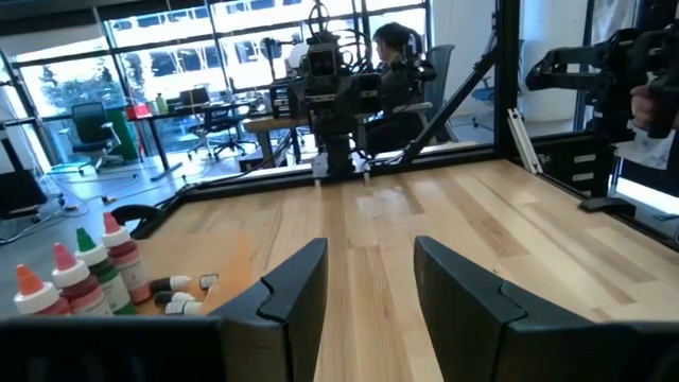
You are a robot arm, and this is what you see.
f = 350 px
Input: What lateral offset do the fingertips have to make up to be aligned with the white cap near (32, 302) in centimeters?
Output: left by 27.1 cm
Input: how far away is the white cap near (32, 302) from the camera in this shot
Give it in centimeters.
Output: approx. 28.6 cm
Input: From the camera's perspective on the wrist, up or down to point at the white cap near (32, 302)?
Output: down
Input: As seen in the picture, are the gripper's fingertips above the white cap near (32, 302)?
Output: yes
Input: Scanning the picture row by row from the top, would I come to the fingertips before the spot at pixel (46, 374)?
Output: yes
